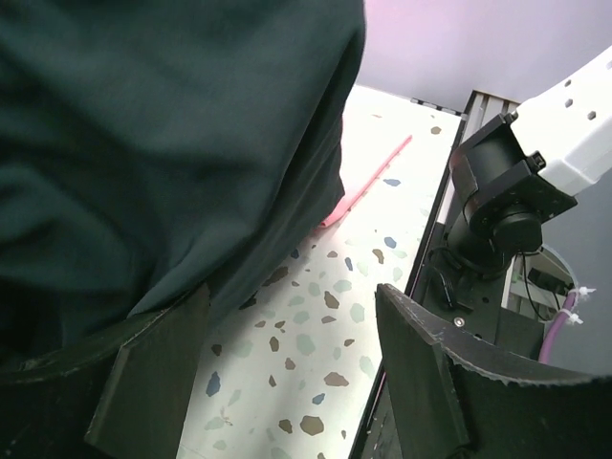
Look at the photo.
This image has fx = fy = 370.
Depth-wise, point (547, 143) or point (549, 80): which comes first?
Point (547, 143).
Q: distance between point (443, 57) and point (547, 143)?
Close to 34.9 centimeters.
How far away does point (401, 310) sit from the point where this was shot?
Point (401, 310) sits about 11.3 centimeters away.
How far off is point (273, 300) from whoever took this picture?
Roughly 36.1 centimeters.
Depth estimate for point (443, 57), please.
53.6 centimeters or so.
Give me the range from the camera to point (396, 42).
I'd estimate 54.7 centimeters.
